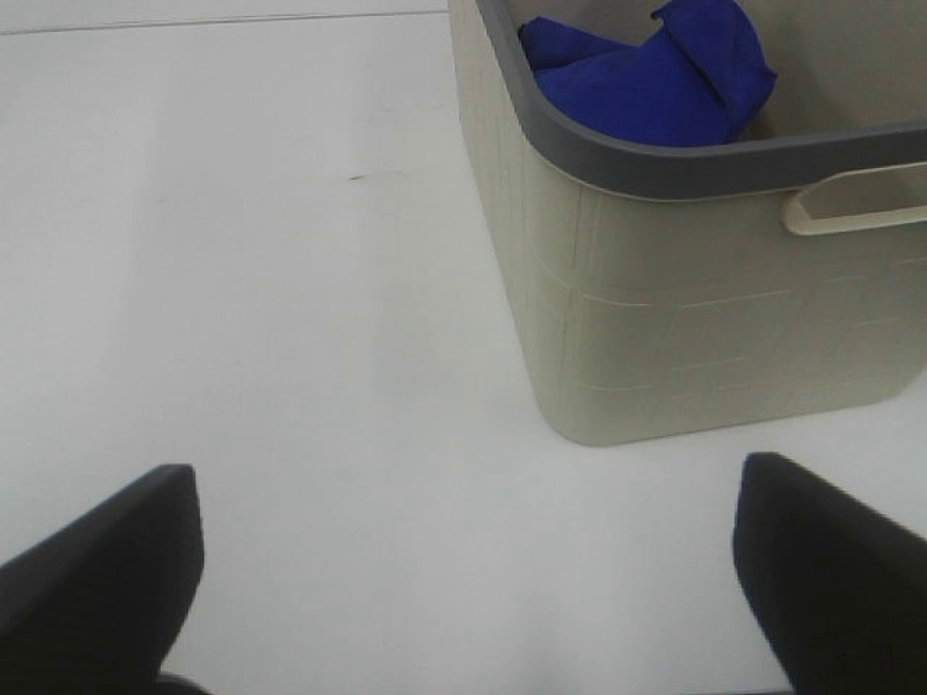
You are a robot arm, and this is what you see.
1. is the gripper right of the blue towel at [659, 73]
no
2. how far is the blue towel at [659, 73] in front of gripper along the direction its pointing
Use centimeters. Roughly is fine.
approximately 36 centimeters
